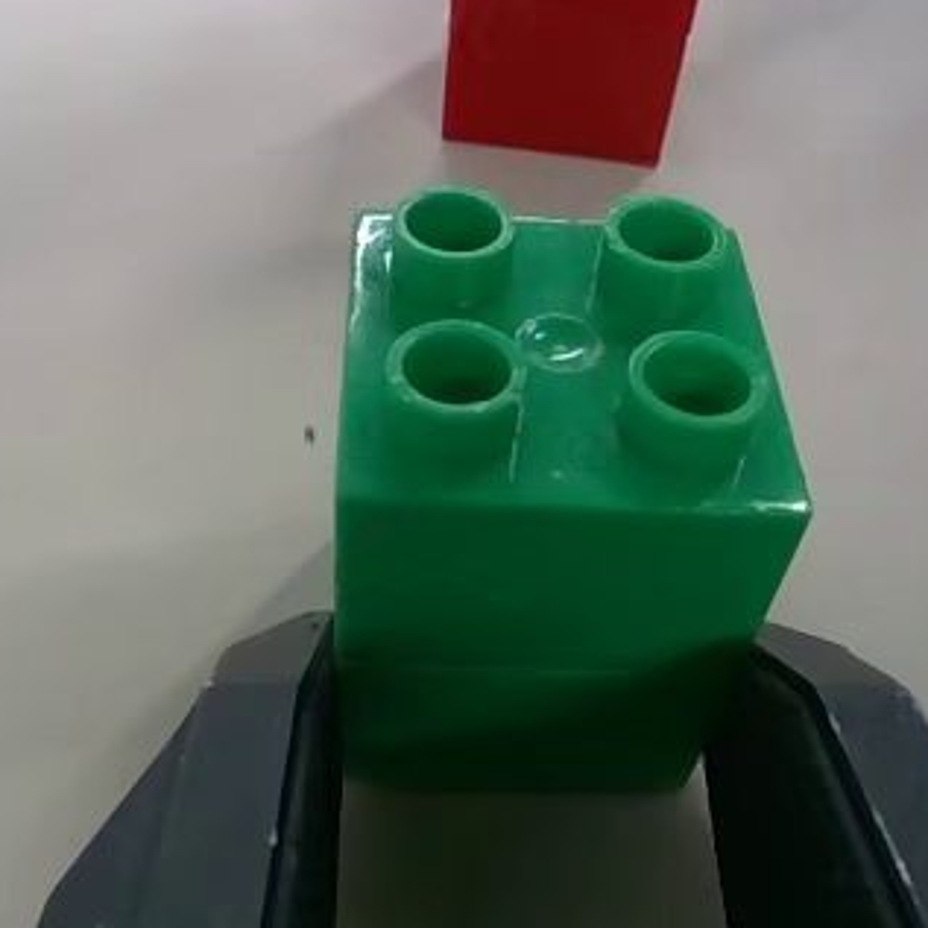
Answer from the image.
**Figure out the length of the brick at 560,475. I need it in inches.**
About 1.9 inches.

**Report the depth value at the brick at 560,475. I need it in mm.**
About 80 millimetres.

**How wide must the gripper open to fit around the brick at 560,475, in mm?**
About 32 millimetres.

